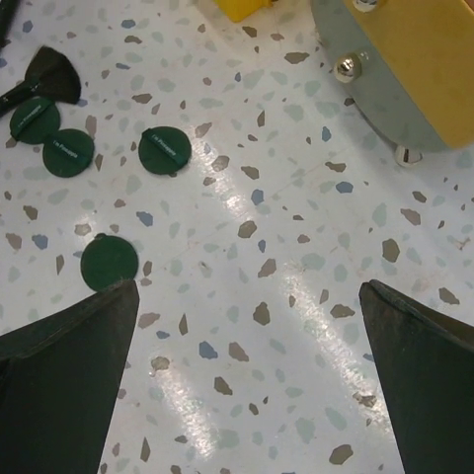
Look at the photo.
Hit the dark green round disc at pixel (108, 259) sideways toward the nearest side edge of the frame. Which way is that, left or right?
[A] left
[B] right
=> [A]
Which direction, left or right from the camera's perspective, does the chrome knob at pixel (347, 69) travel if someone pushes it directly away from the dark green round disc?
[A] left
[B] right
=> [B]
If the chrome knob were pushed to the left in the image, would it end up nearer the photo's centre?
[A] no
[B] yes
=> [B]
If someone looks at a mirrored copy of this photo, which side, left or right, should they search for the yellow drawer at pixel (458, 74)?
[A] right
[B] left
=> [B]
